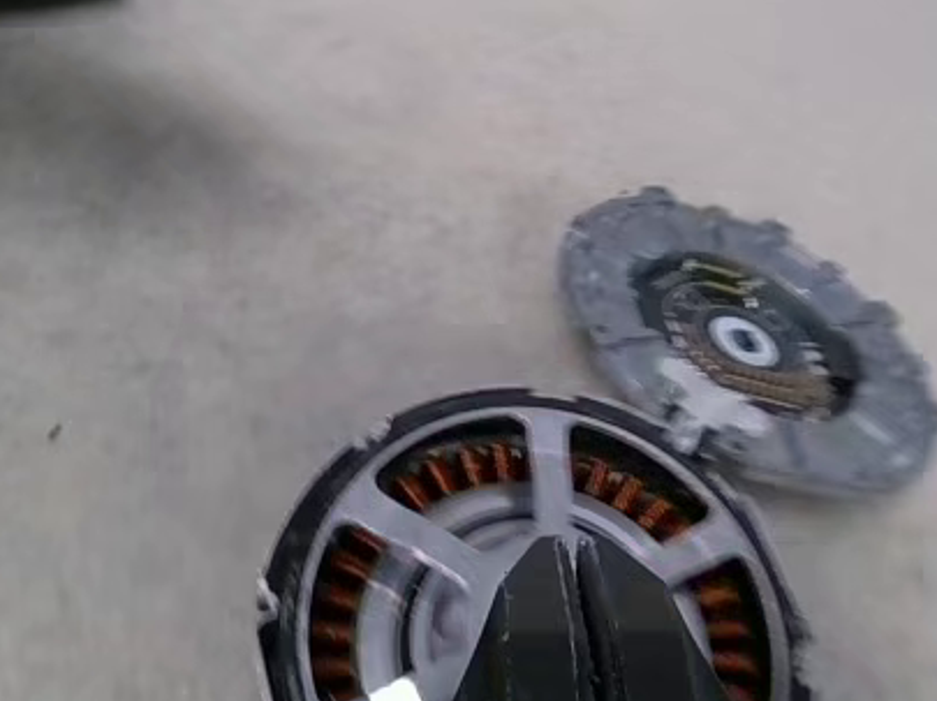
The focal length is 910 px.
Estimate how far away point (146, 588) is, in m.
0.143
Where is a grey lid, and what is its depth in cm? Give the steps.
Location: (739, 336)
Edge pixels: (573, 222), (919, 474)
Span in the image = sqrt((919 - 573)^2 + (474 - 222)^2) = 428 px
True span: about 8.1 cm
Distance from the camera = focal length * true span / span in the image = 910 * 8.1 / 428 = 17.2 cm
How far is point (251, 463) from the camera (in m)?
0.157
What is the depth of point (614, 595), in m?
0.081
